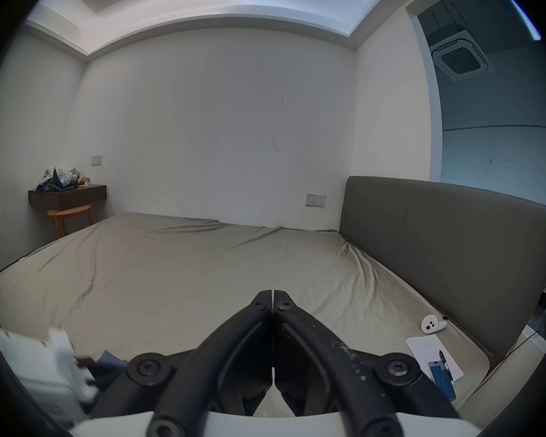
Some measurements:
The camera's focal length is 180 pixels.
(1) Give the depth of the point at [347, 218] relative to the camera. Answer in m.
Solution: ~1.394 m
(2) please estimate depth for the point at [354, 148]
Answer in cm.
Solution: ~138.3 cm
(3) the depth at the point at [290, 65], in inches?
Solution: ~46.6 in
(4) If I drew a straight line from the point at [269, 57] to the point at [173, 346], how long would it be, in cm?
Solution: ~191.1 cm
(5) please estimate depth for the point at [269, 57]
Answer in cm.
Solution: ~114.9 cm
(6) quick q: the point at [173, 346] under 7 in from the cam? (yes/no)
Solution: no
